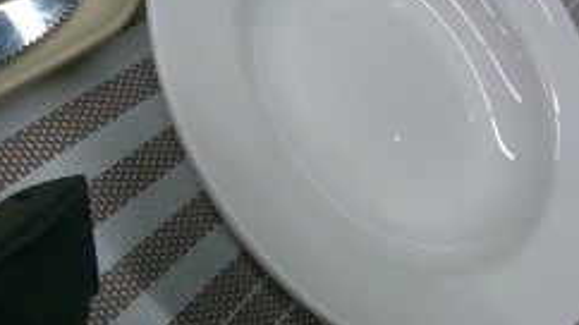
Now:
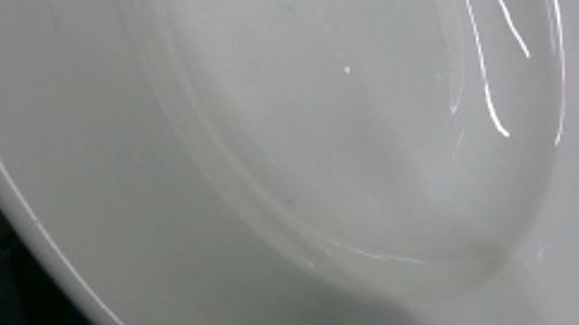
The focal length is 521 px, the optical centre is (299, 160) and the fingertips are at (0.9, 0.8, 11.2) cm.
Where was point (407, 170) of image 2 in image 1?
[439, 189]
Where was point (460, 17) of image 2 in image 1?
[468, 80]
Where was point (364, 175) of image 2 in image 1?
[408, 194]
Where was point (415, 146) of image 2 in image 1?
[442, 172]
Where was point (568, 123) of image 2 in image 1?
[564, 144]
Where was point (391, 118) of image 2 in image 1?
[423, 154]
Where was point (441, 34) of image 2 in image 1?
[454, 93]
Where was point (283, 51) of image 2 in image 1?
[344, 116]
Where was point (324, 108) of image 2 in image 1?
[375, 152]
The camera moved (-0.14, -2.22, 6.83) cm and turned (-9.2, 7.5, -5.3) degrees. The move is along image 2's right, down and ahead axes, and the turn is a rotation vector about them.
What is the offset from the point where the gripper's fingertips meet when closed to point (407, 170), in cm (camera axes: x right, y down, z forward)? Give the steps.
In image 1: (439, 189)
Lens distortion: small
With the camera's turn undone = (439, 189) rotated by (9.2, -7.5, 5.3) degrees = (369, 115)
Parallax in y = 115 - 170 = -55 px
Pixels from centre = 115 - 160 = -45 px
Depth = (focal length × move down - pixels from centre × move ahead) / parallax = (521 × (-2.22) - (-45) × 6.83) / (-55) = (-1156.62 - (-307.35)) / (-55) = -849.27 / (-55) = 15.4 cm
Right of the camera = (x - centre x) × depth / focal length = (407 - 299) × 15.4 / 521 = 3.2 cm
Down from the camera = (y - centre y) × depth / focal length = (170 - 160) × 15.4 / 521 = 0.3 cm
From the fingertips = (right, down, depth) - fingertips = (3.2, 0.3, 15.4) - (0.9, 0.8, 11.2) = (2.3, -0.5, 4.2) cm
Is that point where the fingertips would close? no
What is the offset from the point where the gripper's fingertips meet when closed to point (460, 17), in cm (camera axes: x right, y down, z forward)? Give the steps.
In image 1: (468, 80)
Lens distortion: small
With the camera's turn undone = (468, 80) rotated by (9.2, -7.5, 5.3) degrees = (410, 9)
Parallax in x = 410 - 460 = -50 px
Pixels from centre = 410 - 299 = 111 px
Depth = (focal length × move right - pixels from centre × move ahead) / parallax = (521 × (-0.14) - 111 × 6.83) / (-50) = (-72.94 - 758.13) / (-50) = -831.07 / (-50) = 16.6 cm
Right of the camera = (x - centre x) × depth / focal length = (460 - 299) × 16.6 / 521 = 5.1 cm
Down from the camera = (y - centre y) × depth / focal length = (17 - 160) × 16.6 / 521 = -4.6 cm
From the fingertips = (right, down, depth) - fingertips = (5.1, -4.6, 16.6) - (0.9, 0.8, 11.2) = (4.2, -5.4, 5.4) cm
Is that point where the fingertips would close? no
